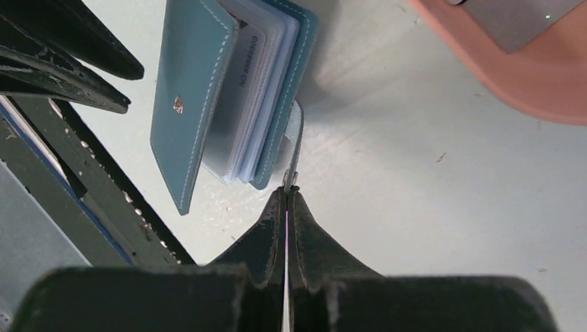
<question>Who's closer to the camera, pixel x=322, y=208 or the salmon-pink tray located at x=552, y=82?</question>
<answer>the salmon-pink tray located at x=552, y=82</answer>
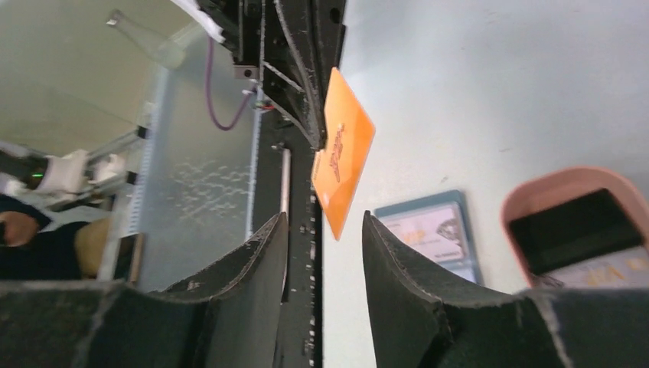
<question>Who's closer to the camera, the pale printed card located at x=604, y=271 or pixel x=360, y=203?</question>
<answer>the pale printed card located at x=604, y=271</answer>
